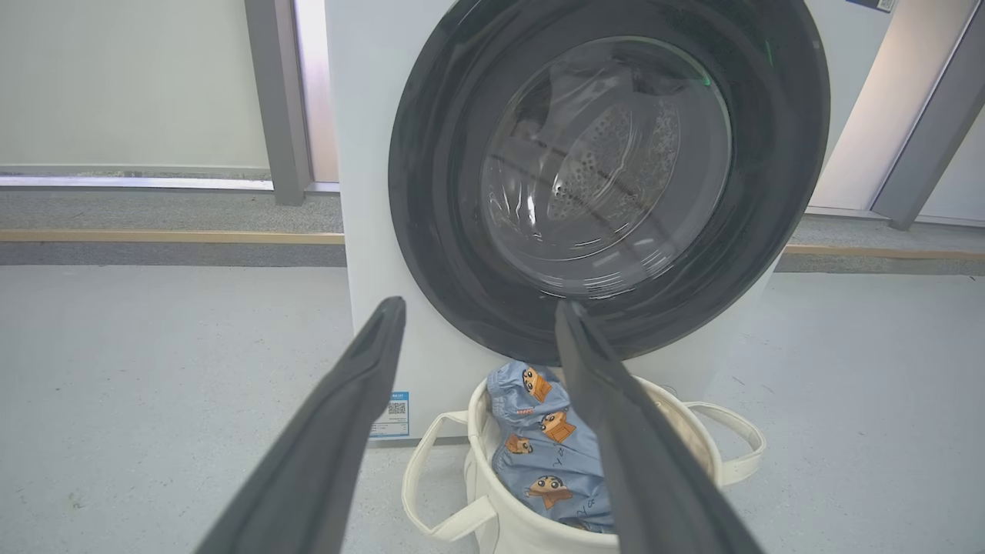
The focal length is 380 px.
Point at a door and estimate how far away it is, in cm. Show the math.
Position in the image: (439, 193)
Edge pixels: (388, 182), (816, 182)
Size in the image = 816 - 388 = 428 px
Real size ≈ 47.4 cm
Depth = focal length * real size / size in the image = 380 * 47.4 / 428 = 42.1 cm
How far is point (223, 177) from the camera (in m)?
1.24
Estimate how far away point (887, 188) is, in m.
1.57
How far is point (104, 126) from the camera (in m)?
1.11
